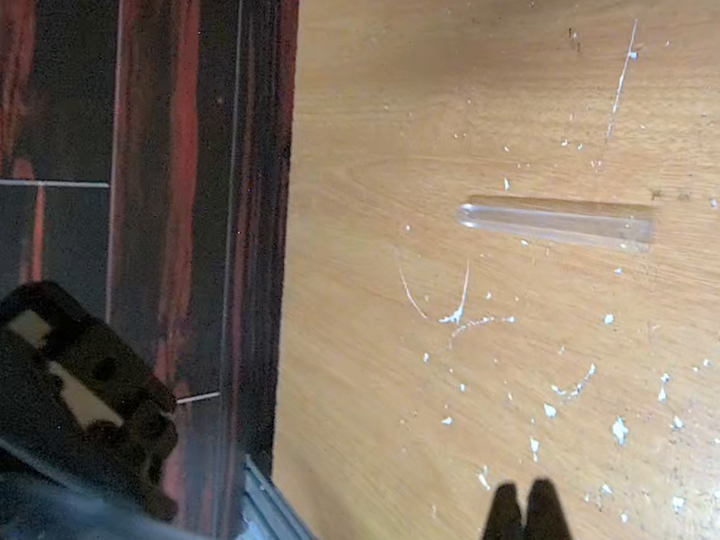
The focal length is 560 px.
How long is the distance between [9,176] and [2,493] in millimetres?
548

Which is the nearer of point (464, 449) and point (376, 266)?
point (464, 449)

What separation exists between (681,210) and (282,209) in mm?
565

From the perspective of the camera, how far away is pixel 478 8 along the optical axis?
1.173 ft

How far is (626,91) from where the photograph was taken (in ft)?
0.839

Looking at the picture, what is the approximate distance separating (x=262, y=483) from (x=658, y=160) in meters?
0.621

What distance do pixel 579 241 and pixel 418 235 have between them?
161 mm

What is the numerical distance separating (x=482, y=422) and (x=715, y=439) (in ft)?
0.545

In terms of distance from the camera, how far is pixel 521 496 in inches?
13.54

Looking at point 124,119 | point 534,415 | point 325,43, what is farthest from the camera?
point 124,119

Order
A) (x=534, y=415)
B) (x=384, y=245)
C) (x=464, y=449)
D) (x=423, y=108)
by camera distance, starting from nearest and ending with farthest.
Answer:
1. (x=534, y=415)
2. (x=464, y=449)
3. (x=423, y=108)
4. (x=384, y=245)

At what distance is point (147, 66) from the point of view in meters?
0.656

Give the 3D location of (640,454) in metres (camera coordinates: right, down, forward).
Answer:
(0.140, 0.087, 0.264)

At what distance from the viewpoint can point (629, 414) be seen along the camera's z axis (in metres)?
0.268

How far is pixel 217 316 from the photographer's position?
74.0 cm

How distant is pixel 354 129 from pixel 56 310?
13.52 inches

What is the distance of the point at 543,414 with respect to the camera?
32.4 cm

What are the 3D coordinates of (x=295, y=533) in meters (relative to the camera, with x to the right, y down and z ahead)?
(-0.055, 0.250, 0.654)

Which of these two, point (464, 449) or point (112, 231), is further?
point (112, 231)

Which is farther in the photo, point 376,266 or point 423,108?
point 376,266

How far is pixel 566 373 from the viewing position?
0.305m

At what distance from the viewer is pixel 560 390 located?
0.309 metres

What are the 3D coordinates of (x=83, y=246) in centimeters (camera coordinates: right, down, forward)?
(-26.8, -2.9, 67.2)
